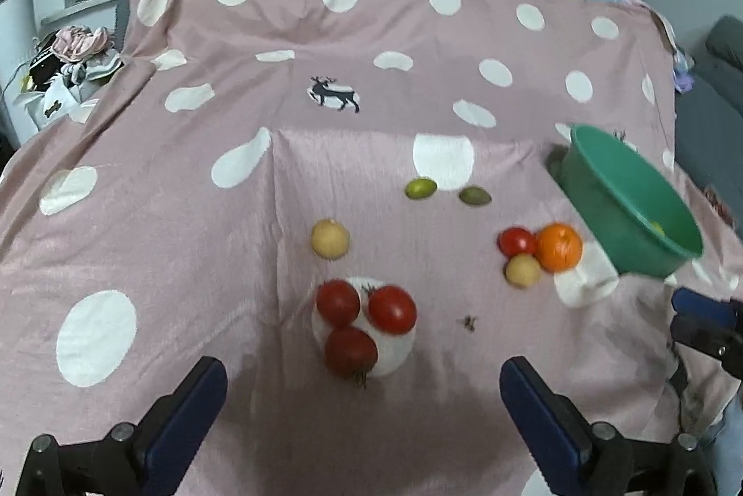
For the dark red tomato at (389,306) to get to the orange at (561,246), it must be dragged across the image to the right.
Horizontal move in the image needed to bring the green tub at (646,229) to the dark red tomato at (389,306): left.
The vertical direction in the picture that takes the dark red tomato at (389,306) to the green tub at (646,229) is up.
